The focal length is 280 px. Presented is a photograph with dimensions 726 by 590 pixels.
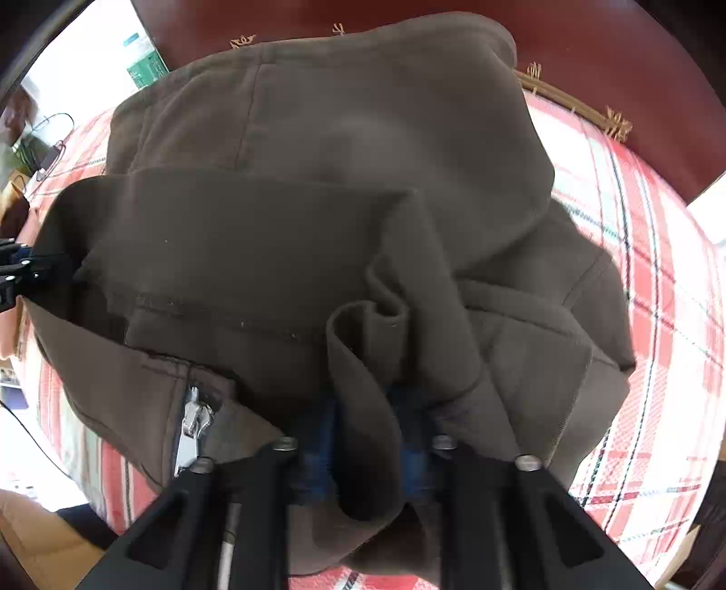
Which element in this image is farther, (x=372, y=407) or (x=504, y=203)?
(x=504, y=203)

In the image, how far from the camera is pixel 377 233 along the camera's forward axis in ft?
0.407

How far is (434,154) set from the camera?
12.8 centimetres

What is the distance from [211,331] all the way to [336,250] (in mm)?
80

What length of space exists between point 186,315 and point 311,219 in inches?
3.49

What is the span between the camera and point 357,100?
127 mm

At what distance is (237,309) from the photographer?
132mm

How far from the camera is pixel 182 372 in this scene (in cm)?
13.2

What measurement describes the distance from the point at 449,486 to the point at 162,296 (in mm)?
172

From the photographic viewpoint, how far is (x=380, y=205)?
0.398ft

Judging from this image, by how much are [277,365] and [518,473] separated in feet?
0.377

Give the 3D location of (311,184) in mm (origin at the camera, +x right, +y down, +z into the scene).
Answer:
(-26, -63, 125)

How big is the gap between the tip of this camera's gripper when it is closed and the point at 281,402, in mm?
44

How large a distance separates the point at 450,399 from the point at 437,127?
0.141 metres

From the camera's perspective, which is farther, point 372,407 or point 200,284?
point 200,284

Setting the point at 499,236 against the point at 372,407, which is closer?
the point at 372,407

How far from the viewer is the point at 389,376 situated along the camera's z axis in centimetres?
11.3

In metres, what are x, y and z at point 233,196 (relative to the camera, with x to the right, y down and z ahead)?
(-0.069, -0.062, 0.126)

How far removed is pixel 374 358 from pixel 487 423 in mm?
55

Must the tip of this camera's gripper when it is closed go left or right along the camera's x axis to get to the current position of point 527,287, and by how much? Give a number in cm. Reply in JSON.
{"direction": "right", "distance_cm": 8.8}

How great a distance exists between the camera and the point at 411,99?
12.6cm

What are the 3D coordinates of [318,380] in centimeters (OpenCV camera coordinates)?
(-2.2, 3.2, 13.0)

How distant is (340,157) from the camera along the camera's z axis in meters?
0.129

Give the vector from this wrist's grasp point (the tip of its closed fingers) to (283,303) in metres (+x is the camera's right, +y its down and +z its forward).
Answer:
(-0.040, -0.041, 0.002)

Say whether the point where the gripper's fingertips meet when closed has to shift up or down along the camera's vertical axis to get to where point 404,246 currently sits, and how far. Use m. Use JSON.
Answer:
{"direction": "up", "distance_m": 0.065}
